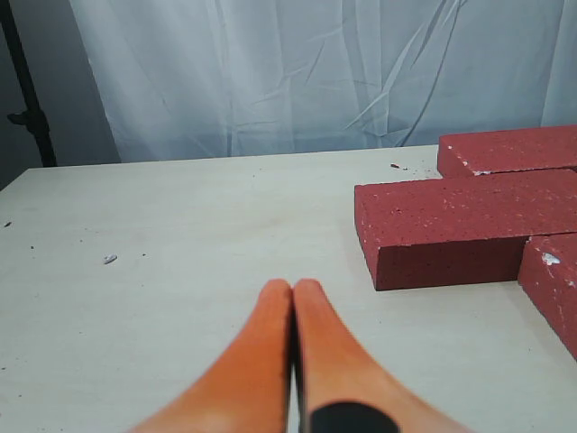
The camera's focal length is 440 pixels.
Question: I need to know which is nearer the camera, the surface at <71, 24> or the surface at <139, 284>.
Answer: the surface at <139, 284>

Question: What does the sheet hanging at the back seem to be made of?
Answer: Thin plastic or fabric

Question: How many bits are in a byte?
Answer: Eight

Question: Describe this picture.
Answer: An orange gripper points over a pale tabletop with dark red blocks on the right and a whitish sheet hanging behind.

Question: How far is the surface at <112, 271> located from the dark stand at pixel <36, 120>? A rough figure will do. Spell it out.
Answer: forty centimetres

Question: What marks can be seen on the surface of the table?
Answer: It has a few small dark and grey specks or chips scattered on it.

Question: What's the distance from my viewpoint to the dark stand at pixel <36, 120>? A rough figure will do. Spell it out.
Answer: seventy-three centimetres

Question: The surface at <112, 271> — depth? A rough figure will do. Spell it out.
Answer: forty-seven centimetres

